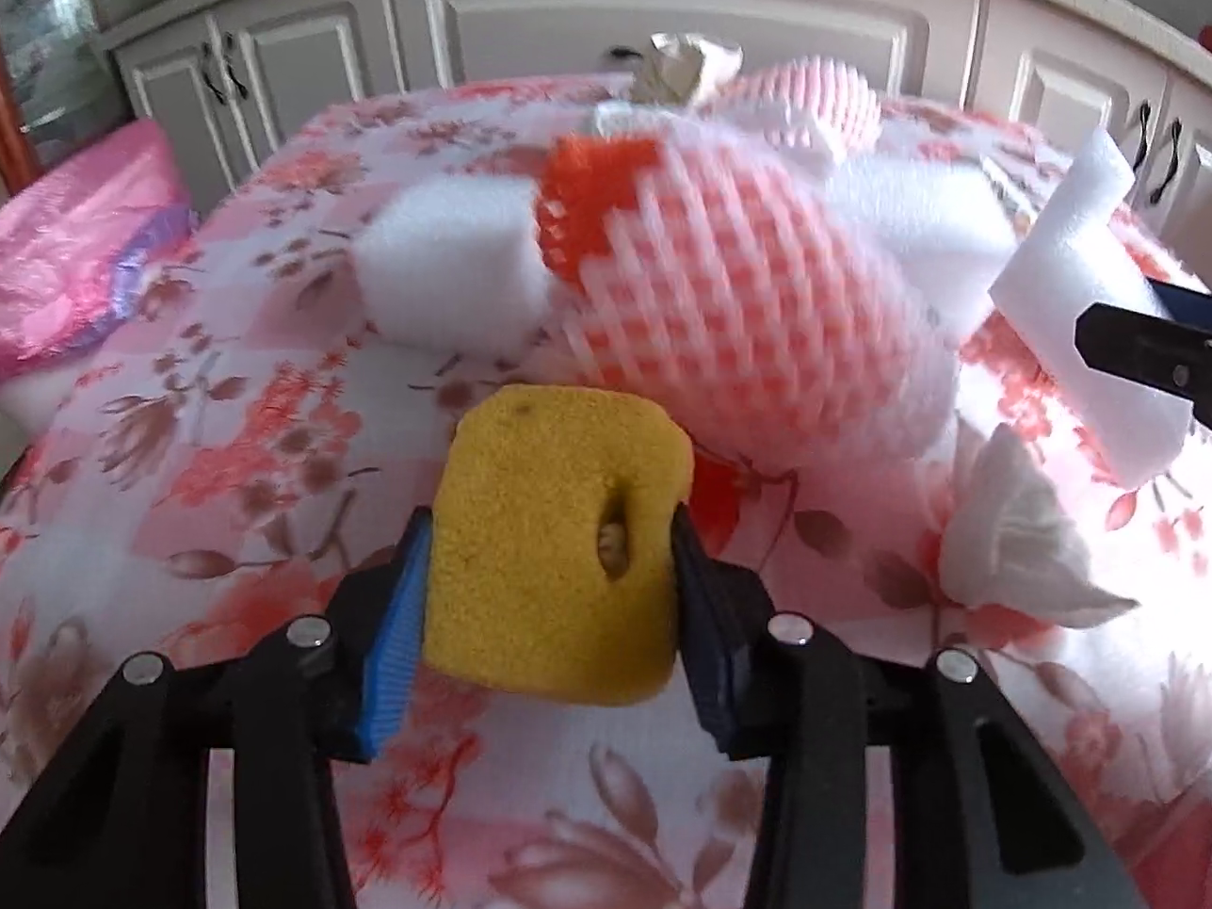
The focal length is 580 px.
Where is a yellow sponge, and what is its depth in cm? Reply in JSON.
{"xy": [529, 611], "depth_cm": 10.1}
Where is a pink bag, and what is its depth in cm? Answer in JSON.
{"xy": [110, 194], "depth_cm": 26.9}
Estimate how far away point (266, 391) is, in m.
0.228
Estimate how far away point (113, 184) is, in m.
0.271
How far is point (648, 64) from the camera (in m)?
0.287
